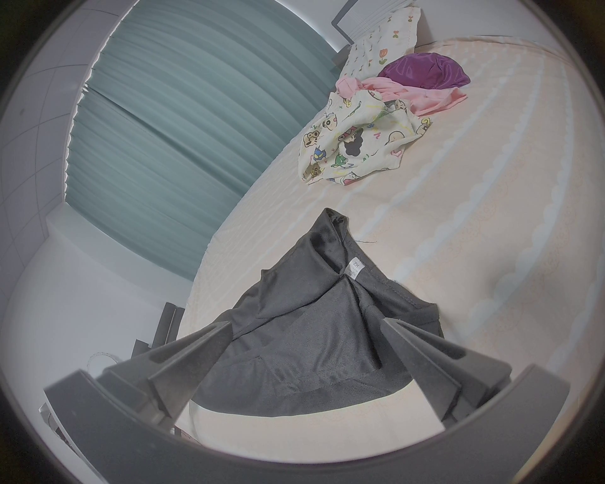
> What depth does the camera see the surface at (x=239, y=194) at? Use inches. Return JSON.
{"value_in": 63.3}
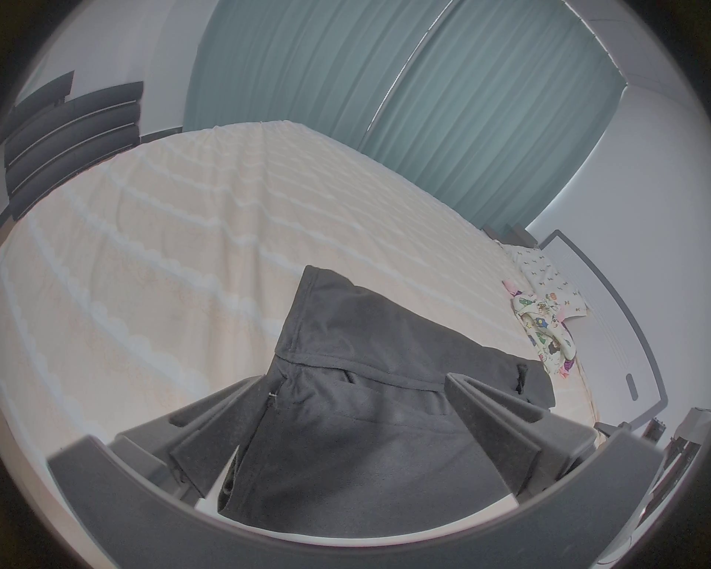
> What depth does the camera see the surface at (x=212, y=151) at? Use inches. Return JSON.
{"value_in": 11.5}
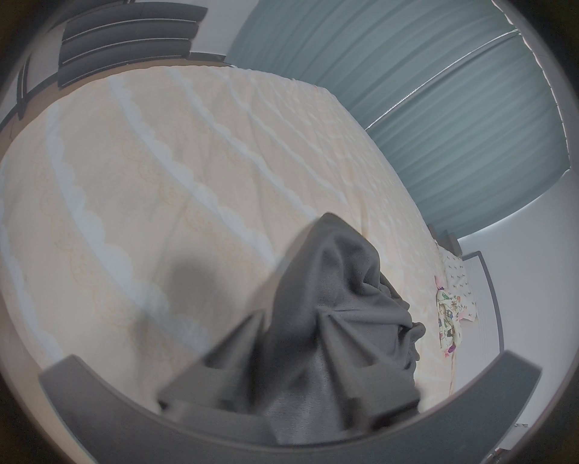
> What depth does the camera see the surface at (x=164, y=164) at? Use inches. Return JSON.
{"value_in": 3.7}
